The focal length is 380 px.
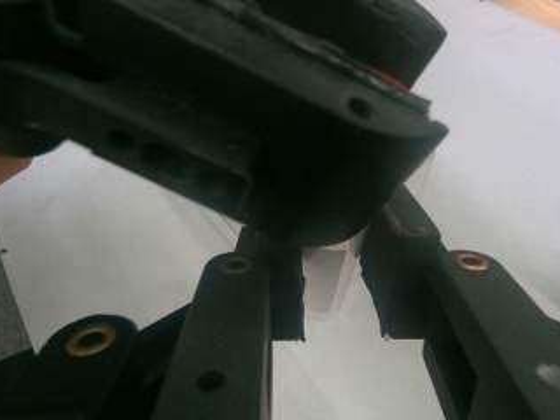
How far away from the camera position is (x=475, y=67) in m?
0.327

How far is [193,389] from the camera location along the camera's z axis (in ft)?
0.184

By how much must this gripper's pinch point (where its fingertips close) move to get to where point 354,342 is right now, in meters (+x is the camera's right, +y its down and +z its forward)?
(0.023, 0.063, 0.085)

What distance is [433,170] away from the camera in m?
0.261

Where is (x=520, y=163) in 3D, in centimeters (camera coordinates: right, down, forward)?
(17.1, -3.3, 25.9)

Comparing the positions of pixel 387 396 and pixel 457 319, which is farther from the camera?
pixel 387 396

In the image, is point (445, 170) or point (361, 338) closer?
point (361, 338)

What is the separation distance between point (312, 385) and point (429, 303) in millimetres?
117

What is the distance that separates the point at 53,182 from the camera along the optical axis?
10.93 inches

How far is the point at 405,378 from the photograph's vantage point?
18.4cm

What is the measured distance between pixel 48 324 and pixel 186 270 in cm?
7.8

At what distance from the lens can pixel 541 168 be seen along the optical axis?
0.835ft

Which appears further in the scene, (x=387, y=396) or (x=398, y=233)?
(x=387, y=396)

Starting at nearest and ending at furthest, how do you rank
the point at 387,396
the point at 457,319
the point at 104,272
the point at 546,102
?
1. the point at 457,319
2. the point at 387,396
3. the point at 104,272
4. the point at 546,102

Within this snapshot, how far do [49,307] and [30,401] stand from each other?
0.191 m

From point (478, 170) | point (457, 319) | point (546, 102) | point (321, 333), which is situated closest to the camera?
point (457, 319)

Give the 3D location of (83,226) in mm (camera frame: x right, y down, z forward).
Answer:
(-127, 11, 253)

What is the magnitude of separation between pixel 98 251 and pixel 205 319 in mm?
199

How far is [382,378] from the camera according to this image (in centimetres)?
18.5

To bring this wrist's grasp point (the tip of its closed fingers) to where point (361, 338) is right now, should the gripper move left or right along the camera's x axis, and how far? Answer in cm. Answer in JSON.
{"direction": "right", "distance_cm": 2.7}

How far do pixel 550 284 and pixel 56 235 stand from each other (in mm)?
300

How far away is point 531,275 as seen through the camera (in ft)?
0.688

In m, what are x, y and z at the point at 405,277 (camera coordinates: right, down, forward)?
(0.030, 0.016, 0.089)

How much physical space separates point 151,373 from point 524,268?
0.716ft

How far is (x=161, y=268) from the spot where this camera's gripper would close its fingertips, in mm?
150

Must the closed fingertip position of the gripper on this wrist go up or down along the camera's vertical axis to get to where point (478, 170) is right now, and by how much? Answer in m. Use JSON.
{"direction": "up", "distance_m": 0.034}

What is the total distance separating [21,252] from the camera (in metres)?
0.245
